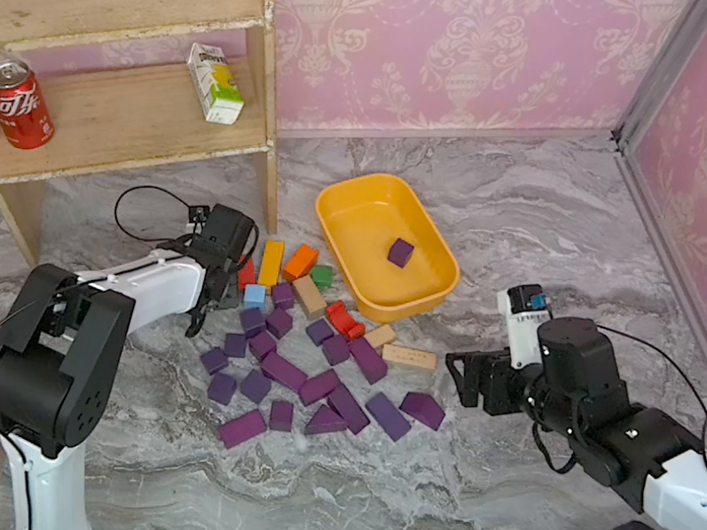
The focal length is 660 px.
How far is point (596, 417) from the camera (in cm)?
63.2
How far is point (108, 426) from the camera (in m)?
0.89
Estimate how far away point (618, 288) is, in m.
1.03
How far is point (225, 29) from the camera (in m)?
0.76
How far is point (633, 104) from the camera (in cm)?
119.8
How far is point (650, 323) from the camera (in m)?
0.99
